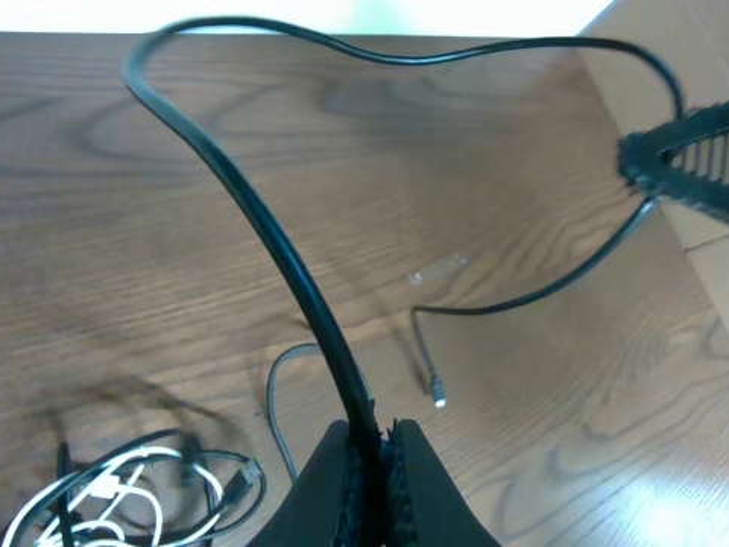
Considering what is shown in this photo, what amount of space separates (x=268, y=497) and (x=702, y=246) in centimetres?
76.4

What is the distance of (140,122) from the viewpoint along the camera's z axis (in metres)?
0.435

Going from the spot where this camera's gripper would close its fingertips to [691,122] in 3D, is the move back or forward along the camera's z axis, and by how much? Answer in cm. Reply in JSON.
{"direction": "forward", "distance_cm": 10.3}

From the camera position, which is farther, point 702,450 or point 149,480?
point 702,450

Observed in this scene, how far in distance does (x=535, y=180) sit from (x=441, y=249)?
0.714 ft

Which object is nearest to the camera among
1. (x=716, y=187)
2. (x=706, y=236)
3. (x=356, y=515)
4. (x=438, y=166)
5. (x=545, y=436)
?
(x=356, y=515)

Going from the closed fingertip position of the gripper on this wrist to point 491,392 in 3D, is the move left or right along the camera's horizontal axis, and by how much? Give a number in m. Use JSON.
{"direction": "right", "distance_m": 0.131}

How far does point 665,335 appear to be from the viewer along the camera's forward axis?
2.250 feet

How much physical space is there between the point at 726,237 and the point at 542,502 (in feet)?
1.768

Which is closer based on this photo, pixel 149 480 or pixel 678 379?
pixel 149 480

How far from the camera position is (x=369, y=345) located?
0.464 m

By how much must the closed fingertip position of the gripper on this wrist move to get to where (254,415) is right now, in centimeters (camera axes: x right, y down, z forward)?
(-8.9, 7.9, 29.9)

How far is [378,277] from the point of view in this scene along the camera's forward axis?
495 mm

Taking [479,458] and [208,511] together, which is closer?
[208,511]

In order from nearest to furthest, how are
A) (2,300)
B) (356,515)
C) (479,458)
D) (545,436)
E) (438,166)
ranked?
(356,515) < (2,300) < (479,458) < (545,436) < (438,166)

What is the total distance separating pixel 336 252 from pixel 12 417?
0.920 ft

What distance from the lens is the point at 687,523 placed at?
22.73 inches

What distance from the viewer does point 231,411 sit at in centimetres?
38.8

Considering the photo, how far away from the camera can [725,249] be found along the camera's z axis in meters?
0.749

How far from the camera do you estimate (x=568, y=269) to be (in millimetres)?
637

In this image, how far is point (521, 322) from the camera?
564 millimetres

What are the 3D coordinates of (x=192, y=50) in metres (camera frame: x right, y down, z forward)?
(-0.168, -0.218, 0.485)

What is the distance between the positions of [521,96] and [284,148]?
41.2 cm

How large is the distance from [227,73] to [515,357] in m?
0.425

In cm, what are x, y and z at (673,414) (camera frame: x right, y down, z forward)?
(40.8, 18.6, 63.4)

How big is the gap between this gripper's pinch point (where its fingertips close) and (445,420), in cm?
40.1

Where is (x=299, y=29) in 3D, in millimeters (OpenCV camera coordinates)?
(-71, -270, 546)
